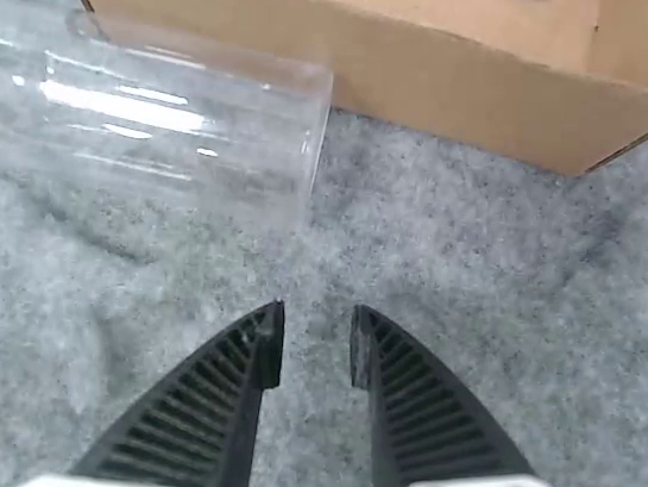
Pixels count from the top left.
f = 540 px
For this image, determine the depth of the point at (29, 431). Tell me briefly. About 146 mm from the camera.
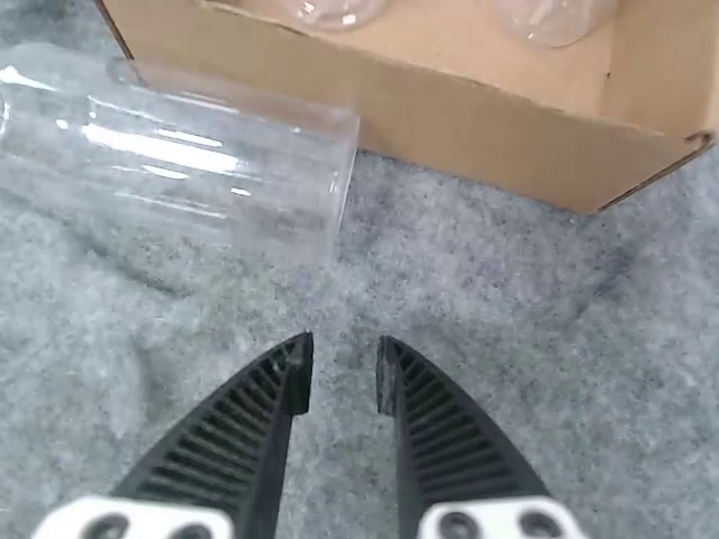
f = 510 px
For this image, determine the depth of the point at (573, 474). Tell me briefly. About 154 mm from the camera.
